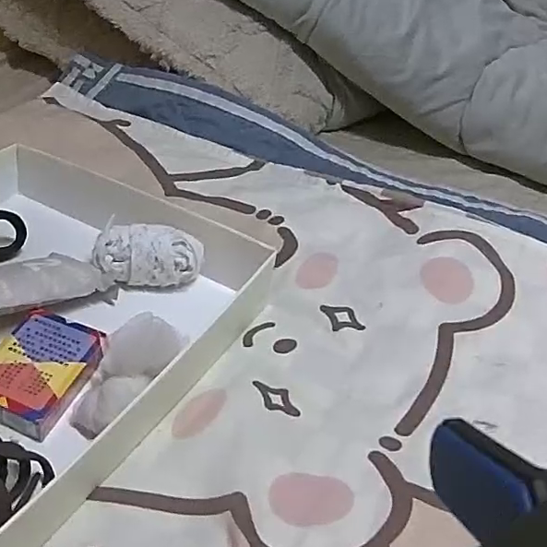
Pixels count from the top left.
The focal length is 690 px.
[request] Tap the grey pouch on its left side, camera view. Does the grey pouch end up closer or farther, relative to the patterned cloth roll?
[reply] Closer.
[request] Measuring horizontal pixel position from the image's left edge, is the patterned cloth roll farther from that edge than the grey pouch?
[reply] Yes.
